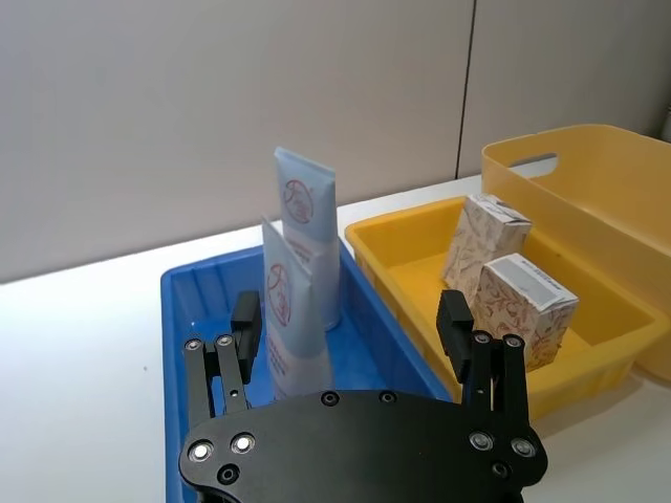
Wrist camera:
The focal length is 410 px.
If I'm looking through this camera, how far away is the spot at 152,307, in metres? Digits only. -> 0.457
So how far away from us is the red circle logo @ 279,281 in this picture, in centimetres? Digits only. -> 23.7
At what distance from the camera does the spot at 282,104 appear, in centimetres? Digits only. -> 48.5
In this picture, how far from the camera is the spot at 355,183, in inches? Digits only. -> 23.5
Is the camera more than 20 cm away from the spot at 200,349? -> no
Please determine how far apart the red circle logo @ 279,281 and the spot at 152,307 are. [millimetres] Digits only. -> 282
